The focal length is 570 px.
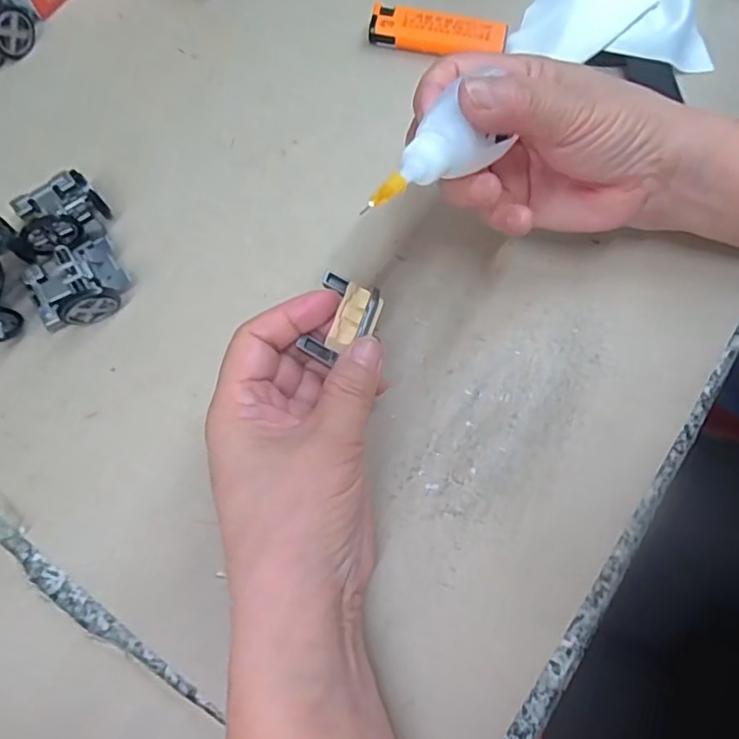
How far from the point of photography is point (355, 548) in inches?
8.14

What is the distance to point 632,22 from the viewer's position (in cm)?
32.5

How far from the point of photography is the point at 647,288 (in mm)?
291

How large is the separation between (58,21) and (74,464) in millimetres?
274

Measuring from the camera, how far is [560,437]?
0.873ft

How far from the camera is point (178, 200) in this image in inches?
12.22

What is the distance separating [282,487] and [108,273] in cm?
16.4

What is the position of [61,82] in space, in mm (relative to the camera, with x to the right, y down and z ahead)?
(-179, -168, 338)

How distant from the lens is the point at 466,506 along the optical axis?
255 millimetres

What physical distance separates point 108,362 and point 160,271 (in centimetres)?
5.3

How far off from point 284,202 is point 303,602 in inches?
8.21

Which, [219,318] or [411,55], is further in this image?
[411,55]

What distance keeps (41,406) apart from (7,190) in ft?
0.412

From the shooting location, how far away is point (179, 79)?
1.097ft

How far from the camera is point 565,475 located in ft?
0.859

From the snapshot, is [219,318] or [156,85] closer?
[219,318]

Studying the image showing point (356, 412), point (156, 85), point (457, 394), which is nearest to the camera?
point (356, 412)

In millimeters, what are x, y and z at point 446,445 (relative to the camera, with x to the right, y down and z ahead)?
(37, 35, 266)

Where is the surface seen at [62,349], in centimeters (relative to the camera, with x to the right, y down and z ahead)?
(-14.9, -1.0, 28.5)

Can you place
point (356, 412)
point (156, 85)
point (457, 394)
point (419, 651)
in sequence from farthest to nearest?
1. point (156, 85)
2. point (457, 394)
3. point (419, 651)
4. point (356, 412)

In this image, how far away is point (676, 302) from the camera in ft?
0.950

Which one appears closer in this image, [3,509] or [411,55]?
[3,509]

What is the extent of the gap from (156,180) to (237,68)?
8.6cm
